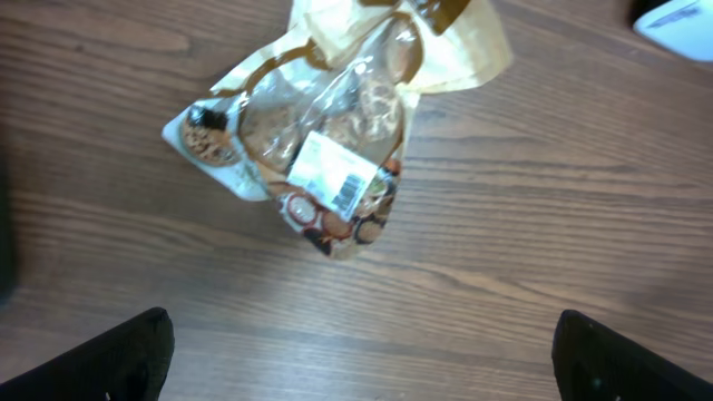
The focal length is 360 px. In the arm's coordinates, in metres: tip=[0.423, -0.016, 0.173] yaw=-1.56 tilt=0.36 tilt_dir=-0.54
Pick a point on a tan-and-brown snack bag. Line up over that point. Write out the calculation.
Tan-and-brown snack bag: at (295, 135)
Spot straight below the gripper: (314, 223)
Offset right in the image ≈ -0.010 m
Offset up in the image ≈ 0.054 m
Image right, in the arm's axes = (cos(yaw), sin(yaw)) = (cos(-1.56), sin(-1.56)) = (0.011, -1.000)
Image up, in the arm's axes = (-sin(yaw), cos(yaw)) = (1.000, 0.011)
Move = offset right * image right + offset up * image up = -0.010 * (0.011, -1.000) + 0.054 * (1.000, 0.011) = (0.054, 0.011) m
New position = tip + move = (0.423, -0.016) + (0.054, 0.011) = (0.477, -0.005) m
Length of the move = sqrt(0.054^2 + 0.011^2) = 0.055 m
Already lined up (within 0.02 m)? 0.055 >= 0.02, so no
